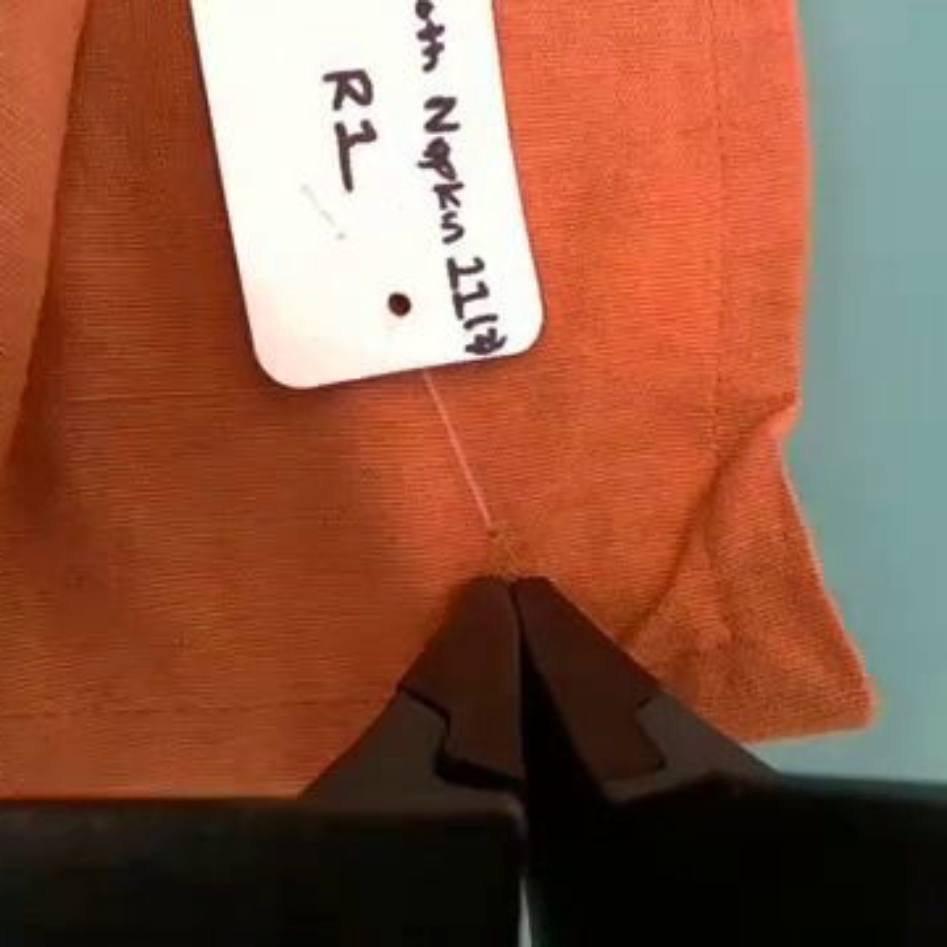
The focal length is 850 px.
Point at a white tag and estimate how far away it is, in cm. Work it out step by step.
Pixel: (353, 82)
Edge pixels: (227, 198), (512, 151)
Span in the image = √((512 - 227)² + (198 - 151)²) = 289 px
Physical span ≈ 3.6 cm
Depth = focal length · physical span / span in the image = 850 · 3.6 / 289 = 10.6 cm
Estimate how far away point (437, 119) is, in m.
0.10
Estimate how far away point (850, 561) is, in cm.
11.2
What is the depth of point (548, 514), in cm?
11.1
